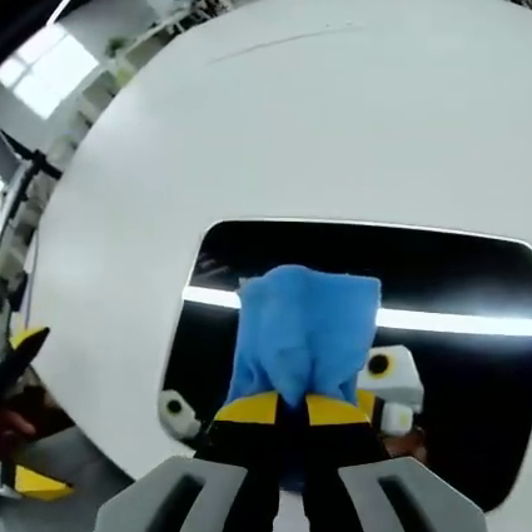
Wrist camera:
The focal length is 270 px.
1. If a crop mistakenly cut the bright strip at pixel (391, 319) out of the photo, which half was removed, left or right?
Right
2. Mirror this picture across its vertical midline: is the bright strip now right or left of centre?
Left
